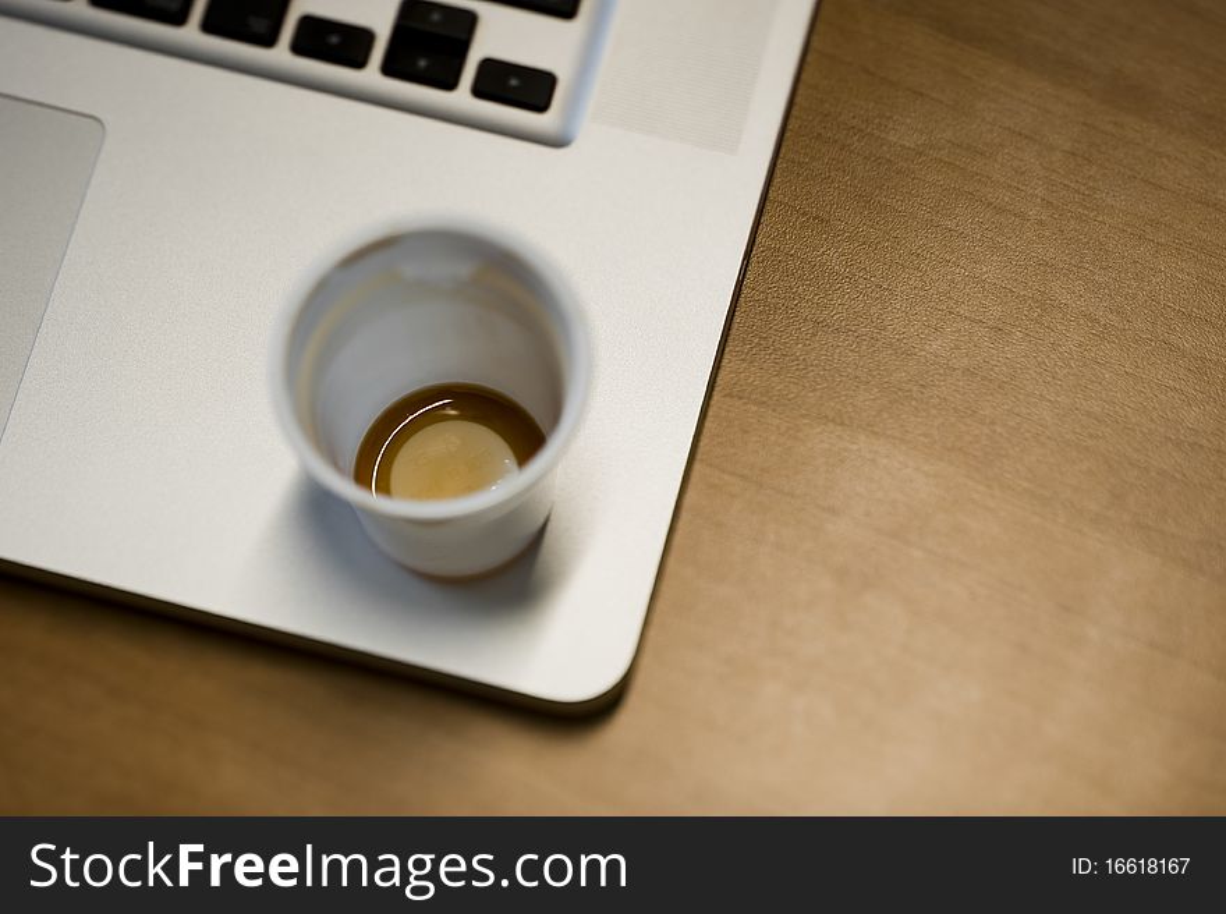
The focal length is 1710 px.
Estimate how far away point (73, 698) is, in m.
0.32
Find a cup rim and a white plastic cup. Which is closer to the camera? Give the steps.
Cup rim: pixel (472, 500), depth ≈ 27.5 cm
White plastic cup: pixel (420, 346), depth ≈ 31.3 cm
Comparison: 27.5 < 31.3
Closer to the camera: cup rim
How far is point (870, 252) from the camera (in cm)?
34.5
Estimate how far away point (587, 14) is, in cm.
34.5
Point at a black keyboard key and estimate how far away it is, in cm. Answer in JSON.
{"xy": [514, 85], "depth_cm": 33.9}
